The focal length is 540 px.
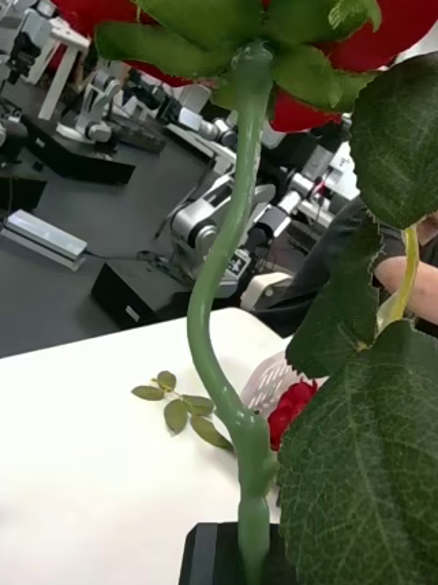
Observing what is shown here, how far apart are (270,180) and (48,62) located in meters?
3.659

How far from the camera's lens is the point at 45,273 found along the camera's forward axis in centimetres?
244.6

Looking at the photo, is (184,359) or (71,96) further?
(71,96)

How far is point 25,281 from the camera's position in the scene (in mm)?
2314

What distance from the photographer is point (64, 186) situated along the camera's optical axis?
11.602 feet

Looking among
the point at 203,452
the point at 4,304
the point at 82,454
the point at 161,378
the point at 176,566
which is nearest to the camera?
the point at 176,566

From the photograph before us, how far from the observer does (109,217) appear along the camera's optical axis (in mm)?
3451

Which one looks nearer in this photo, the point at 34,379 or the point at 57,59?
the point at 34,379

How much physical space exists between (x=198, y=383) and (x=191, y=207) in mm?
1474

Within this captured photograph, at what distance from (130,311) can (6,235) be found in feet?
2.422

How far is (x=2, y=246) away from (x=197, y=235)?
94.4 cm

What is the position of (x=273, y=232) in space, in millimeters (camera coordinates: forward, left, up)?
(2085, -215, 237)

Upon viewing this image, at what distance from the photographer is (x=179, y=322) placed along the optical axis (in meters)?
0.950

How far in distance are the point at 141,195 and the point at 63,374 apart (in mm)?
3639

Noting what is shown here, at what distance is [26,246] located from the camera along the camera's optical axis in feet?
8.411

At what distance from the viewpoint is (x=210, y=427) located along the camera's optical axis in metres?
0.720

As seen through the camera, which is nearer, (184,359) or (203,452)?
(203,452)

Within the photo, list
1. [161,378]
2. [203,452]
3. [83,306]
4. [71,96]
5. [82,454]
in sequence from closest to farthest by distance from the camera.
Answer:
[82,454] < [203,452] < [161,378] < [83,306] < [71,96]

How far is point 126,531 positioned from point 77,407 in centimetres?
16.8

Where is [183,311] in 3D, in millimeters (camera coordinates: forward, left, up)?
(2364, 152, -81)

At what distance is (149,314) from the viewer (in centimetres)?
225.4

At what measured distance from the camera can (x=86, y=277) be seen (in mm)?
2601

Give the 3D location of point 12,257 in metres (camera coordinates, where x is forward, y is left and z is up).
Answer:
(2.438, 0.914, 0.161)
